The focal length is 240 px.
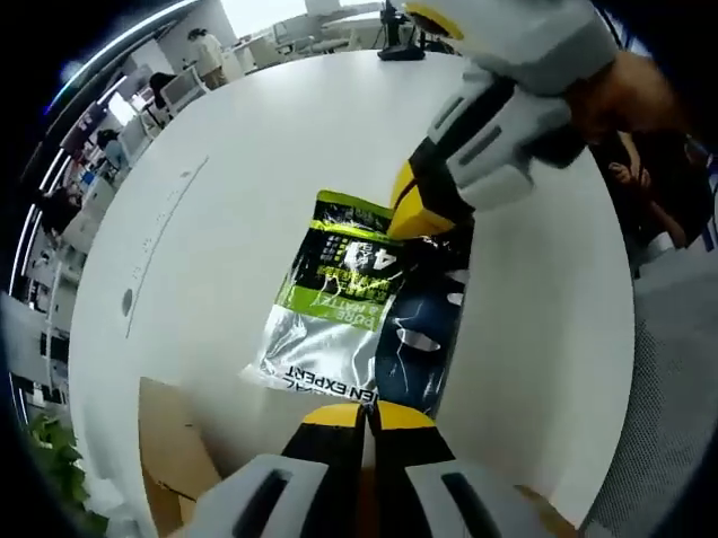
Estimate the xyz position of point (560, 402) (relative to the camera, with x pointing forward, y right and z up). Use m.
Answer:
(0.101, 0.141, -0.089)

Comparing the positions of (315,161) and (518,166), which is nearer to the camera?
(518,166)

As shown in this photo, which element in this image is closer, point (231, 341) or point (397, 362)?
point (397, 362)

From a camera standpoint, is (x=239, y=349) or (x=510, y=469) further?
(x=239, y=349)

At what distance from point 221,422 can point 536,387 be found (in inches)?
9.35

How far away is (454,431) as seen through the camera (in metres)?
0.113

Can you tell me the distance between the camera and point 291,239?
7.37 inches

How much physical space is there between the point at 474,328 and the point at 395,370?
0.058 m

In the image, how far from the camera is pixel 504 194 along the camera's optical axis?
82 mm

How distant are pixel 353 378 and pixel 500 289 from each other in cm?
11.4

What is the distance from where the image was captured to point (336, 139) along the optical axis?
0.233m

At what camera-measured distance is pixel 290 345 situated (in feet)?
0.452

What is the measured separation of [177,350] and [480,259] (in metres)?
0.274

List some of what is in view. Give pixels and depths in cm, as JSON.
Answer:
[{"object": "soft foil pouch", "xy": [359, 307], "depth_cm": 14.5}]

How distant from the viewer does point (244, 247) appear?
0.195 meters

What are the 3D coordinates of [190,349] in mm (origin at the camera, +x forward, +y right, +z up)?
(168, -155, -68)

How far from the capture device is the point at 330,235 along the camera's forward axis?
16.7cm

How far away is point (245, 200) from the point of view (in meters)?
0.220
